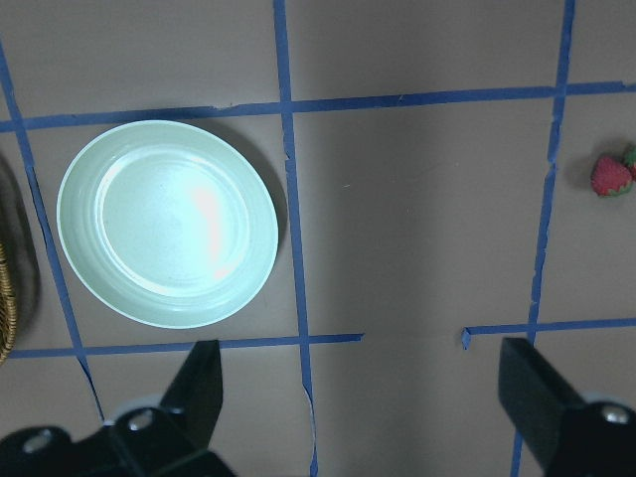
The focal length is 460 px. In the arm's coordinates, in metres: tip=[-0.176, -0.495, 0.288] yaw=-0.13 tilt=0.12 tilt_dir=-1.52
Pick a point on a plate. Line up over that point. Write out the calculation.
Plate: at (169, 229)
Where the gripper would land: (337, 181)
Error right in the picture ≈ -0.158 m
Error up in the picture ≈ -0.041 m
Picture right, in the arm's axes = (cos(yaw), sin(yaw)) = (cos(-0.13), sin(-0.13)) = (0.992, -0.130)
Picture up, in the arm's axes = (-sin(yaw), cos(yaw)) = (0.130, 0.992)
Move = error right · picture right + error up · picture up = -0.158 · (0.992, -0.130) + (-0.041) · (0.130, 0.992) = (-0.162, -0.020) m
New position = tip + move = (-0.176, -0.495) + (-0.162, -0.020) = (-0.338, -0.515) m
Distance to move = √((-0.162)² + (-0.020)²) = 0.163 m
Lined up already (within 0.02 m)? 0.163 ≥ 0.02, so no
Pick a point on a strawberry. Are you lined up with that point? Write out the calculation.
Strawberry: at (610, 176)
Where the gripper would land: (337, 181)
Error right in the picture ≈ 0.238 m
Error up in the picture ≈ 0.003 m
Picture right, in the arm's axes = (cos(yaw), sin(yaw)) = (cos(-0.13), sin(-0.13)) = (0.992, -0.130)
Picture up, in the arm's axes = (-sin(yaw), cos(yaw)) = (0.130, 0.992)
Move = error right · picture right + error up · picture up = 0.238 · (0.992, -0.130) + 0.003 · (0.130, 0.992) = (0.236, -0.028) m
New position = tip + move = (-0.176, -0.495) + (0.236, -0.028) = (0.060, -0.523) m
Distance to move = √(0.236² + (-0.028)²) = 0.238 m
Lined up (within 0.02 m)? 0.238 ≥ 0.02, so no
